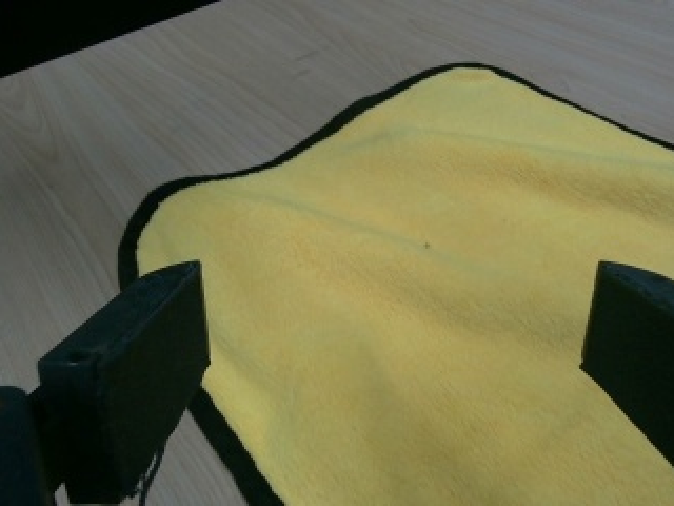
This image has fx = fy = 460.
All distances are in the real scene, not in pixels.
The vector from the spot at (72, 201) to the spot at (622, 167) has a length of 0.30 m.
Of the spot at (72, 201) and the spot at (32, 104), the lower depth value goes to the spot at (72, 201).
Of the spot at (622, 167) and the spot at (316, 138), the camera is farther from the spot at (316, 138).
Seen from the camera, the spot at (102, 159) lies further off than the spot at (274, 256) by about 0.07 m.
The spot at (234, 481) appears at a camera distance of 0.16 m.
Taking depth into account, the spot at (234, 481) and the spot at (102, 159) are 0.22 m apart.
